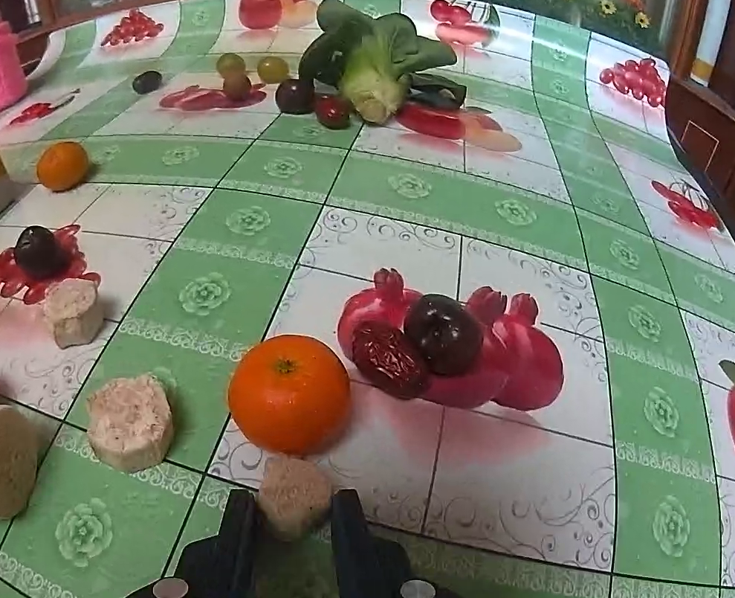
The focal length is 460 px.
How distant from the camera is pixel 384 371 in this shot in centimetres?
14.4

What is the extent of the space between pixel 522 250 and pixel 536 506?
126 mm

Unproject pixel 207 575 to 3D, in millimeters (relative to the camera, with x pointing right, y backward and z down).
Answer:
(-30, -72, 53)

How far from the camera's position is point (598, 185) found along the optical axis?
0.280 m

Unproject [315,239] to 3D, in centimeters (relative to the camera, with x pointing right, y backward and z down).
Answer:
(-2.3, -20.2, -2.7)

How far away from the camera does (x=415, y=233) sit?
0.214 m

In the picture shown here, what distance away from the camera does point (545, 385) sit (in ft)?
0.525

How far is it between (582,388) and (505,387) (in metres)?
0.034

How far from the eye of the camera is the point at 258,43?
424mm

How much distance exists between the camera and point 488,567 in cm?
11.2

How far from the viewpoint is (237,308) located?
17.0 centimetres

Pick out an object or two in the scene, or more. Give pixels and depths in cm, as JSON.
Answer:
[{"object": "smaller mandarin", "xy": [62, 166], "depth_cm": 21.5}, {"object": "round tabletop", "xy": [441, 483], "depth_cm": 13.0}, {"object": "dark plum", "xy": [41, 251], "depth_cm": 16.4}, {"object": "small beige chunk", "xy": [294, 496], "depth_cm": 11.0}, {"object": "pale stalk", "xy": [373, 71], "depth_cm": 28.3}]

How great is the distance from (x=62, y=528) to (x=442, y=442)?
0.125 meters

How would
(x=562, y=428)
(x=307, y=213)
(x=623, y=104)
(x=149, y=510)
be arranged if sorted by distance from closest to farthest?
(x=149, y=510), (x=562, y=428), (x=307, y=213), (x=623, y=104)

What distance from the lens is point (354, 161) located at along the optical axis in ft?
0.836

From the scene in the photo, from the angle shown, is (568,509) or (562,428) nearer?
(568,509)

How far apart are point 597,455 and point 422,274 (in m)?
0.100

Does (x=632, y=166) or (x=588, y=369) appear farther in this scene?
(x=632, y=166)
